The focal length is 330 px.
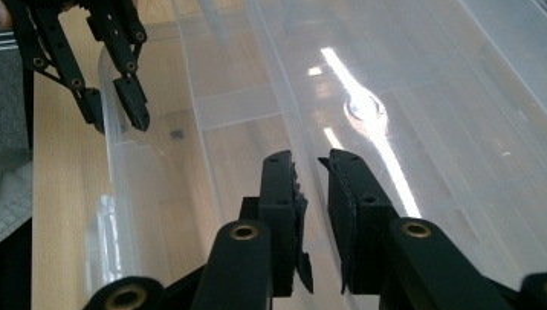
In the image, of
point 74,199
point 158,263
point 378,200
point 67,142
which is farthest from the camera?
point 67,142

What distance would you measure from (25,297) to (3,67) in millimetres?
1053

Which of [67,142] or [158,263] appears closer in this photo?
[158,263]

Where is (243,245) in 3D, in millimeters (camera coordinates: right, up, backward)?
(-6, -18, -66)

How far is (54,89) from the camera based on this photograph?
34.4 cm

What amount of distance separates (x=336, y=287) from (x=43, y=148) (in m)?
0.29

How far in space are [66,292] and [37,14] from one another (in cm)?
19.7

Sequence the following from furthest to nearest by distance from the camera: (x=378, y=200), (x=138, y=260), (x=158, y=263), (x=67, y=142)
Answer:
1. (x=67, y=142)
2. (x=158, y=263)
3. (x=138, y=260)
4. (x=378, y=200)

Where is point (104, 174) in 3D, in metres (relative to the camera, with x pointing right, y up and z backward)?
(-0.153, -0.018, -0.306)

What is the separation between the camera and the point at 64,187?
296 mm

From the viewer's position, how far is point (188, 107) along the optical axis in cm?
34.4

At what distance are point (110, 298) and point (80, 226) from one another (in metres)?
0.26

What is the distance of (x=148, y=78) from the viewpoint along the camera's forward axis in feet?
1.18

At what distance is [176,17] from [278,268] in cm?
37.7

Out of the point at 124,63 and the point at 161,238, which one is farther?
the point at 161,238

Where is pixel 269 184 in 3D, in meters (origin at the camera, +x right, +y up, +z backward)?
(-0.001, -0.008, -0.087)

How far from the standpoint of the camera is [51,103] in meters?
0.34

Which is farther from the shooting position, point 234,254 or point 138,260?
point 138,260

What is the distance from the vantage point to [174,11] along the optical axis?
380 mm

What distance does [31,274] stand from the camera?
0.855 feet

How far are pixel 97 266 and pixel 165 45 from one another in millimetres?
261

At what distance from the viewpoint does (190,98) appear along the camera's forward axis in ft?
1.15

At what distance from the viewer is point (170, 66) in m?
0.37
